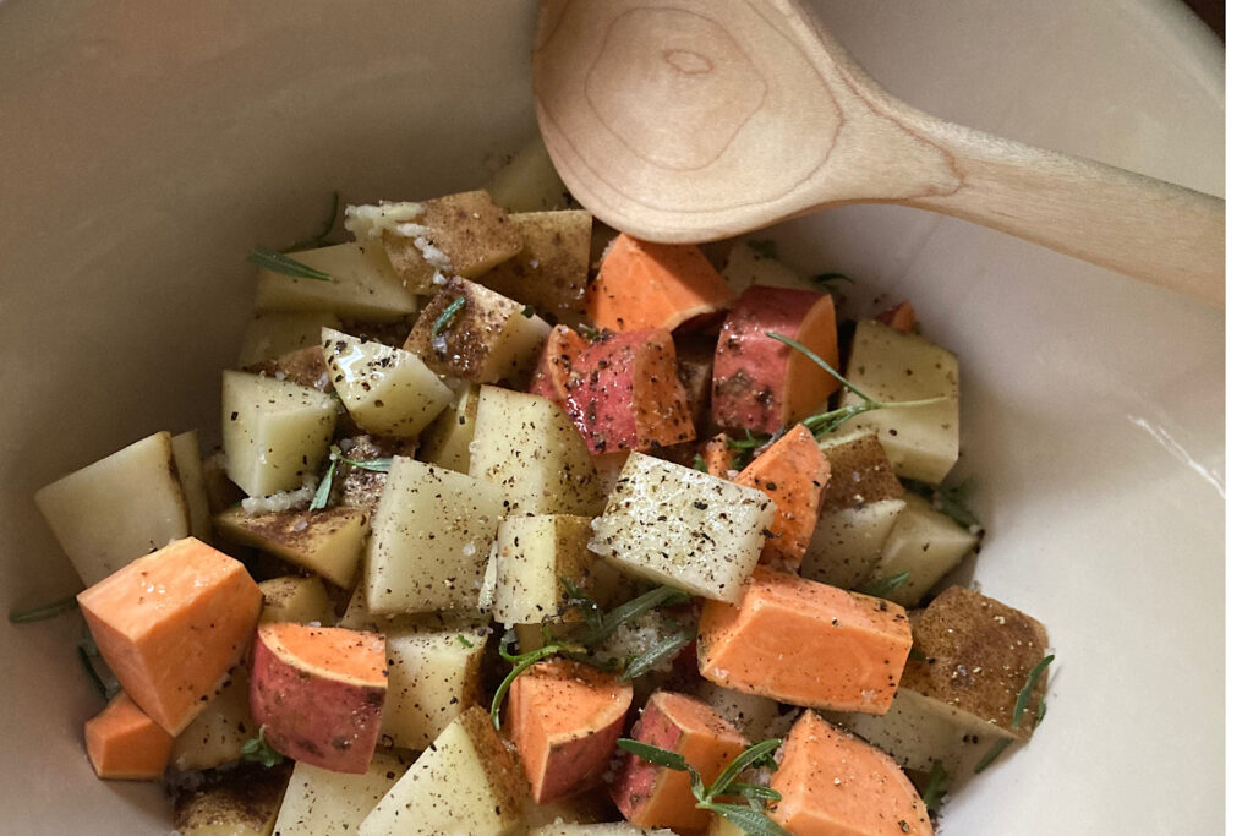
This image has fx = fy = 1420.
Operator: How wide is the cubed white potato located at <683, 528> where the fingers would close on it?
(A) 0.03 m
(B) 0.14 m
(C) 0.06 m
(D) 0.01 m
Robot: A
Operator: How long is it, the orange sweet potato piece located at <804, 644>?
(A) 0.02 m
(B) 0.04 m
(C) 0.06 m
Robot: B
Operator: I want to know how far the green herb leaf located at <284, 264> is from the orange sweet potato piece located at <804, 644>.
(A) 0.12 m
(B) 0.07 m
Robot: A
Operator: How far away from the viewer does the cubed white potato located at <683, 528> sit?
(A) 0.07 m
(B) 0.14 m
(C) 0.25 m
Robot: C
